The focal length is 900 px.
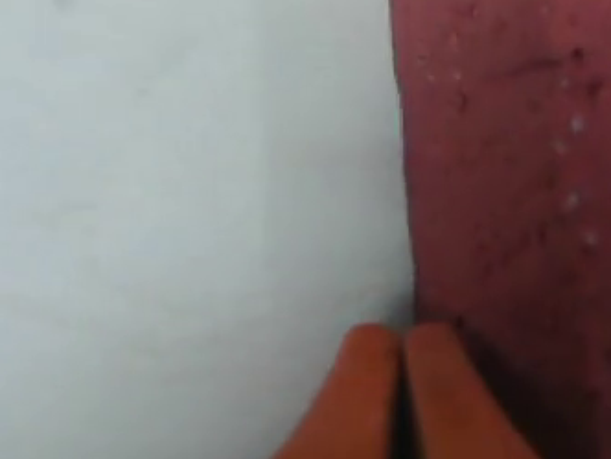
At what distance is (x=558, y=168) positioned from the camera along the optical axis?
9.6 cm

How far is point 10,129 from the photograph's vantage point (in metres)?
0.125

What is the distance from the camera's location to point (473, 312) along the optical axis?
0.116 metres

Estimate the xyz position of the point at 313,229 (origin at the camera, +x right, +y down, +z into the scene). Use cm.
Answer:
(0.1, 0.0, 13.5)

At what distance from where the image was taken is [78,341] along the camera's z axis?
126 mm

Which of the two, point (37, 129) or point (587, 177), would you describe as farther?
point (37, 129)

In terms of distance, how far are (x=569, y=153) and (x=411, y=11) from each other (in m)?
0.042

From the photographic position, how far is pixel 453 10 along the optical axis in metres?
0.116

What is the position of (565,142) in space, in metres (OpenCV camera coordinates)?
(0.028, -0.009, 0.096)

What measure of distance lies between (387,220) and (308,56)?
0.028 meters

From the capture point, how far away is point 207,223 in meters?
0.131

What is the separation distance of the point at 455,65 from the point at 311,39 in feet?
0.091

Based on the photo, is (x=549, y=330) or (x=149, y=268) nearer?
(x=549, y=330)

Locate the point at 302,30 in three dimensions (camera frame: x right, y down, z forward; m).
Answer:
(0.000, -0.030, 0.136)

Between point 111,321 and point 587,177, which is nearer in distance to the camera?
point 587,177

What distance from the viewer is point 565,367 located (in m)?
0.098

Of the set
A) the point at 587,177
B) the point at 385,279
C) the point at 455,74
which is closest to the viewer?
the point at 587,177

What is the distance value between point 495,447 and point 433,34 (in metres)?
0.059

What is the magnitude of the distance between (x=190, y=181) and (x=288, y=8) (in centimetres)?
3.0

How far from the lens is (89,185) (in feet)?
0.417

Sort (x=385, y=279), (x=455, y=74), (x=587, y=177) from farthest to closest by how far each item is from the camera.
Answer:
1. (x=385, y=279)
2. (x=455, y=74)
3. (x=587, y=177)

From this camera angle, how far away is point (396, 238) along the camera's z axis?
13.8 centimetres

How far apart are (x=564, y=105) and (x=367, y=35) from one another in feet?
0.162
